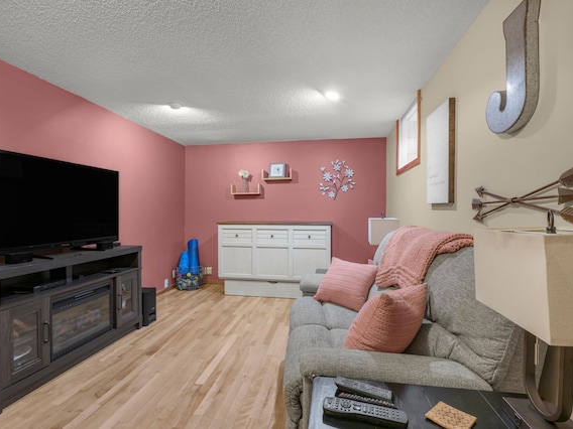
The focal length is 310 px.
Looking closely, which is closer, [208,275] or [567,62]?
[567,62]

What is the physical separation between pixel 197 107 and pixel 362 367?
9.86ft

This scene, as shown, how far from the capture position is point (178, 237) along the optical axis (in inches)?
192

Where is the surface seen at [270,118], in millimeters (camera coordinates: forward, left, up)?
(3743, 194, 1164)

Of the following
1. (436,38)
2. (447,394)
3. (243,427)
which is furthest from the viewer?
(436,38)

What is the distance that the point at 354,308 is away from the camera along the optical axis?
2.25 meters

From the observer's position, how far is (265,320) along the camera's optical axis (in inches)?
133

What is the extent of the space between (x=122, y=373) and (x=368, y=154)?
4058mm

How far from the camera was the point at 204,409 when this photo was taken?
1.86 metres

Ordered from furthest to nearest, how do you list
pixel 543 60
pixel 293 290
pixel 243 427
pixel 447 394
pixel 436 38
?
1. pixel 293 290
2. pixel 436 38
3. pixel 243 427
4. pixel 543 60
5. pixel 447 394

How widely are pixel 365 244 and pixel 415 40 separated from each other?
10.3 feet

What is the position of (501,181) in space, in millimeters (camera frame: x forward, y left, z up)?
(1564, -1054, 161)

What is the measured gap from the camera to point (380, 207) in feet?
15.5

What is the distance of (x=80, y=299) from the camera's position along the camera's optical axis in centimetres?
242

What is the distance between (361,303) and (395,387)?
1.18m

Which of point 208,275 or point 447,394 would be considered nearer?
point 447,394

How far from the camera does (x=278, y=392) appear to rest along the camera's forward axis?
2049mm

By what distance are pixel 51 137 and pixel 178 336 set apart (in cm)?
213

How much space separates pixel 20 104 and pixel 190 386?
8.29 ft

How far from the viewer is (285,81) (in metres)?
2.68

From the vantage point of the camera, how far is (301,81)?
268 centimetres

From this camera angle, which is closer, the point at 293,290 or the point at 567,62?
the point at 567,62

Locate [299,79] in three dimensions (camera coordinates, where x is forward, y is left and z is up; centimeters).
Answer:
(264, -10, 115)
